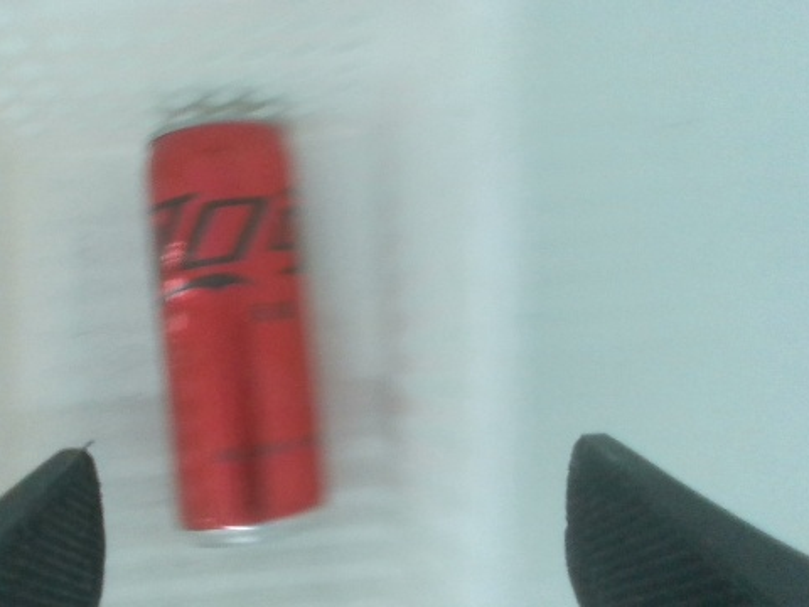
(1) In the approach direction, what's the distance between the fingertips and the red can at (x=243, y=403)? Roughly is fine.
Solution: 11 cm
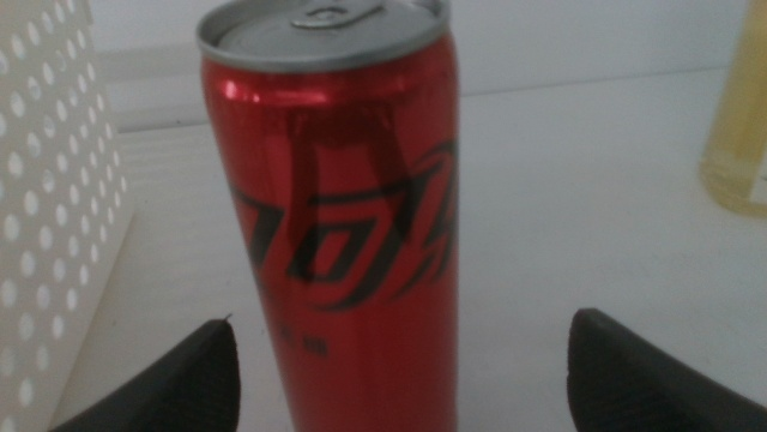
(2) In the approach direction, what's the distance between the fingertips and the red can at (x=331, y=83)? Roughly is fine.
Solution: 2 cm
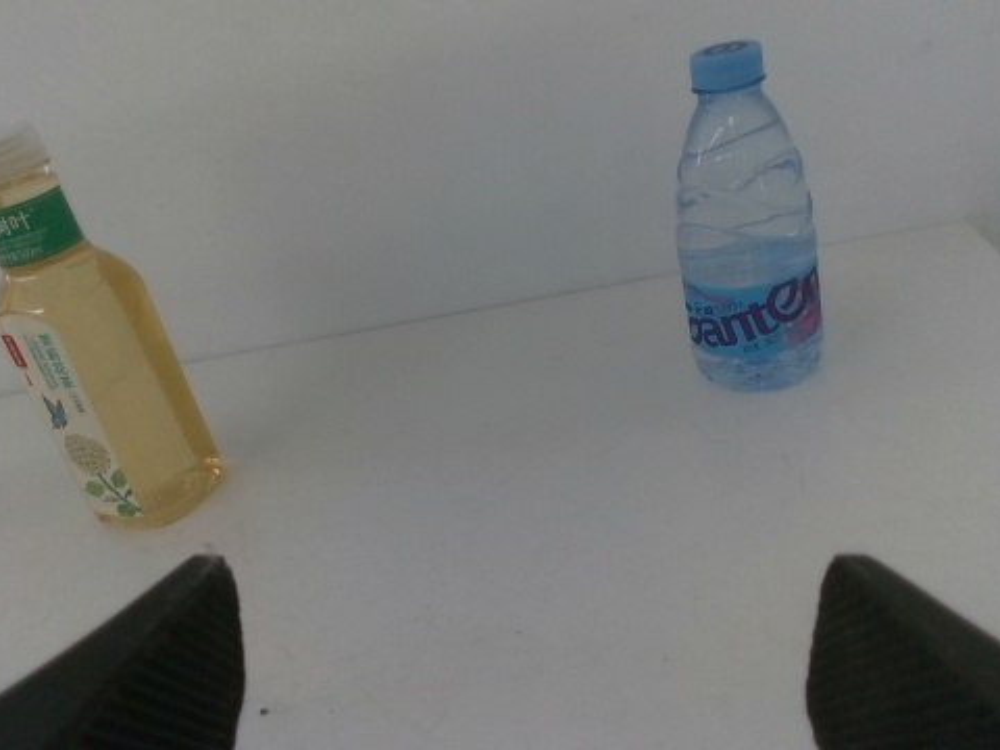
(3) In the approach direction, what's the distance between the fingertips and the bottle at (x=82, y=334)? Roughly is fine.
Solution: 32 cm
